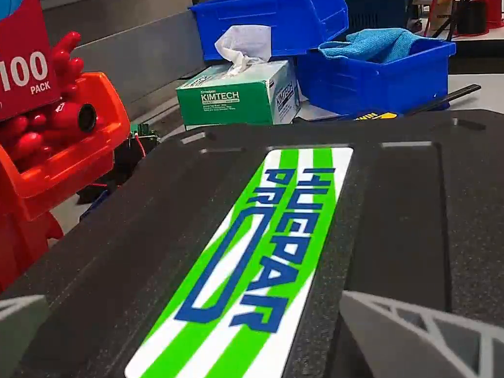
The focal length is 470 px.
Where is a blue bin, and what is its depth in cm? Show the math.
Location: (342, 85)
Edges: (300, 89), (448, 70)
Apparent span = sqrt((448 - 300)^2 + (89 - 70)^2) = 149 px
Actual span: about 18.3 cm
Distance from the camera = focal length * actual span / apparent span = 470 * 18.3 / 149 = 57.7 cm
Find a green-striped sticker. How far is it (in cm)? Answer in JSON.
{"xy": [221, 340], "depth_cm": 12.6}
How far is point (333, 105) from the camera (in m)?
0.599
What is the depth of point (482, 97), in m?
0.550
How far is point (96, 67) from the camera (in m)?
0.517
